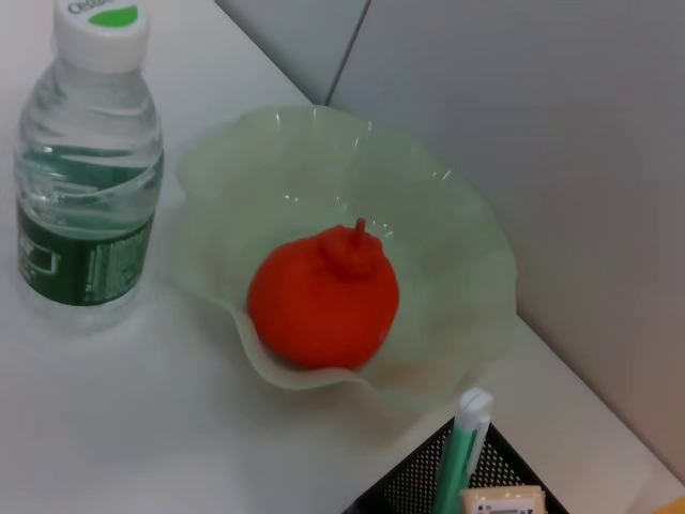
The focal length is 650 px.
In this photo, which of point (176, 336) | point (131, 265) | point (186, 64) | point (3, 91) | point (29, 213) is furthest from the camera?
point (186, 64)

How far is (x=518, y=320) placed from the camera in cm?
46.6

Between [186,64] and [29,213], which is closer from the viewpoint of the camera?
[29,213]

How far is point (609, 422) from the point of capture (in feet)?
1.436

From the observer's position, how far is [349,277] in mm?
350

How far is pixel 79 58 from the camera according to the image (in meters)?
0.229

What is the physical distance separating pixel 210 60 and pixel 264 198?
0.159 metres

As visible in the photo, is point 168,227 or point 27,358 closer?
point 27,358

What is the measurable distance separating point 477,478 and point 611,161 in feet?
0.726

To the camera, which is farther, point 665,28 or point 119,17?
point 665,28

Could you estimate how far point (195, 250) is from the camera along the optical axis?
366 millimetres

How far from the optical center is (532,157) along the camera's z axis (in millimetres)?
429

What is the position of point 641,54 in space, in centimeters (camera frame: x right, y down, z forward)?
(16.1, -11.3, 36.2)

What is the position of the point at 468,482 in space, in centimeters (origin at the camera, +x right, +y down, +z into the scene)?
(4.9, 9.2, 26.8)

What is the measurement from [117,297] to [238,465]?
0.344ft

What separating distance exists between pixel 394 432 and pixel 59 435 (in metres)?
0.176

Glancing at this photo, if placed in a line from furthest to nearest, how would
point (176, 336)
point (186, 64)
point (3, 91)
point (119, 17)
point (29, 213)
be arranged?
point (186, 64) → point (3, 91) → point (176, 336) → point (29, 213) → point (119, 17)

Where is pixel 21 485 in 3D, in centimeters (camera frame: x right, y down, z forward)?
(-14.6, 10.1, 29.0)

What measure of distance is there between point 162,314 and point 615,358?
293 mm

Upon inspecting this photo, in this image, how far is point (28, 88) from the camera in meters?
0.436

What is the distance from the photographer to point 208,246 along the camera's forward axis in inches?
14.92

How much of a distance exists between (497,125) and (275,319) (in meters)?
0.208

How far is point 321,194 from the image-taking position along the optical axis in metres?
0.455
